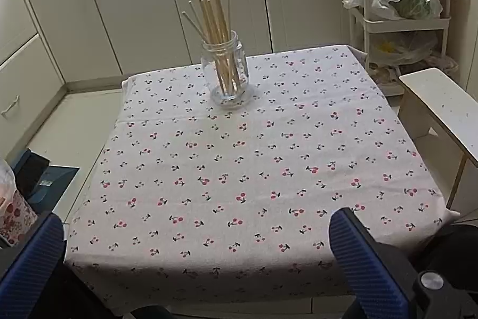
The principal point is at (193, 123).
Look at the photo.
**Question:** In the camera's frame, with x forward, y left, z up, what is the (x, y, z) position of the jar in centimeters?
**Answer:** [58.5, -4.5, 10.8]

